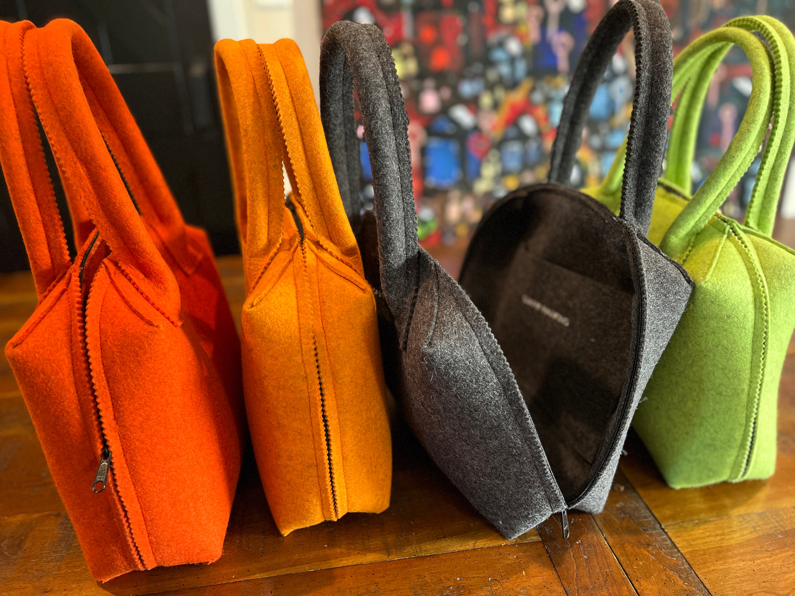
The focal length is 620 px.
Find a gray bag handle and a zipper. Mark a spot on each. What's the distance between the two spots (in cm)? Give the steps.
Gray bag handle: pixel (385, 147), depth ≈ 43.7 cm
Zipper: pixel (105, 450), depth ≈ 43.4 cm
Offset across the image ≈ 28.7 cm
Depth offset = 43.7 − 43.4 = 0.3 cm
Distance = √(offset across the image² + depth offset²) = √(28.7² + 0.3²) = 28.7 cm
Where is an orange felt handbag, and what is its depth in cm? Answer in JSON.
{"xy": [303, 298], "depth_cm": 44.9}
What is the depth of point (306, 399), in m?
0.458
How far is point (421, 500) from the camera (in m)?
0.564
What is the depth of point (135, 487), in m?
0.449
